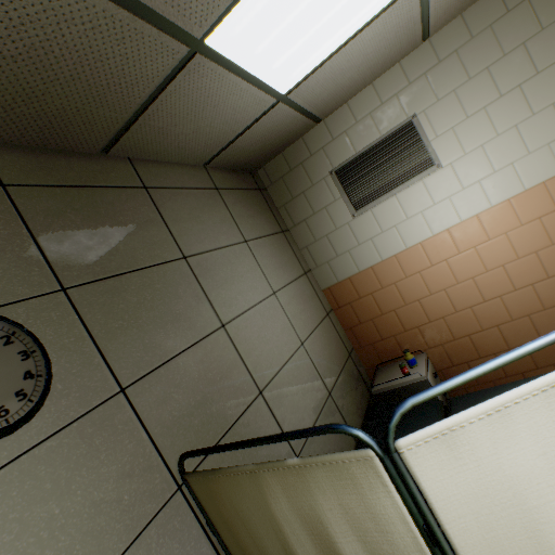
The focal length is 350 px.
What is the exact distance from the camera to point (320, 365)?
2970 mm

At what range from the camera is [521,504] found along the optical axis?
84 cm

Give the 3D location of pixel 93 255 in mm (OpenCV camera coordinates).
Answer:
(-868, -101, 1628)

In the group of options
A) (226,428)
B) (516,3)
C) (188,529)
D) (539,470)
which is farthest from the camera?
(516,3)

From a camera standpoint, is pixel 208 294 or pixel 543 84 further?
pixel 543 84

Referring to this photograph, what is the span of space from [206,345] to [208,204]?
119 cm

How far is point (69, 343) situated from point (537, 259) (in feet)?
11.3

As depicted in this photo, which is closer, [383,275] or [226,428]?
[226,428]

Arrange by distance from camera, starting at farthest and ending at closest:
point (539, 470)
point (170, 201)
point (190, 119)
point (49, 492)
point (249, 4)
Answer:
point (170, 201)
point (190, 119)
point (249, 4)
point (49, 492)
point (539, 470)

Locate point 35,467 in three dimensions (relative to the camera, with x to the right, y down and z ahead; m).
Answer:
(-0.79, 0.62, 1.06)

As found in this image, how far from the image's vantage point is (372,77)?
10.1 ft

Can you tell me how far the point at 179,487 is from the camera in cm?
142

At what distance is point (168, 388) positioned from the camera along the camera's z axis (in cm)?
162

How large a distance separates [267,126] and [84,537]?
2.76 m

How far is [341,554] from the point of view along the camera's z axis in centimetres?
102

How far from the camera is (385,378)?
3272 millimetres

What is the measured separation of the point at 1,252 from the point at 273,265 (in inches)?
81.5

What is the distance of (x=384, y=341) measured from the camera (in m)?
3.64

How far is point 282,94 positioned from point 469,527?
101 inches

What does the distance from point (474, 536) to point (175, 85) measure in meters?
2.13

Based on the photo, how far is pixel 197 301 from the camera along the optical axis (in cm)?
207

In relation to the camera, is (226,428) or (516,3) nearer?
(226,428)

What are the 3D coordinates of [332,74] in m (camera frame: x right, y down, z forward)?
(0.39, -1.45, 2.61)
